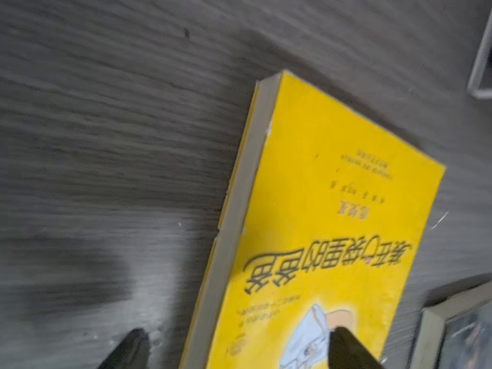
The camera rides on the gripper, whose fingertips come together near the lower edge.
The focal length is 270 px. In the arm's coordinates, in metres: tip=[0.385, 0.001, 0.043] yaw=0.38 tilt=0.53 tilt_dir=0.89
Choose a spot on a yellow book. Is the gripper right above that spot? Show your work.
Yellow book: at (333, 188)
Spot straight below the gripper: (213, 315)
Error right in the image ≈ 0.061 m
Error up in the image ≈ 0.044 m
Image right, in the arm's axes = (cos(yaw), sin(yaw)) = (cos(0.38), sin(0.38)) = (0.929, 0.371)
Image up, in the arm's axes = (-sin(yaw), cos(yaw)) = (-0.371, 0.929)
Move = error right · image right + error up · image up = 0.061 · (0.929, 0.371) + 0.044 · (-0.371, 0.929) = (0.040, 0.064) m
Goal = tip + move = (0.385, 0.001) + (0.040, 0.064) = (0.425, 0.065) m
Distance to move = √(0.040² + 0.064²) = 0.075 m
Lined up (within 0.02 m)? 0.075 ≥ 0.02, so no
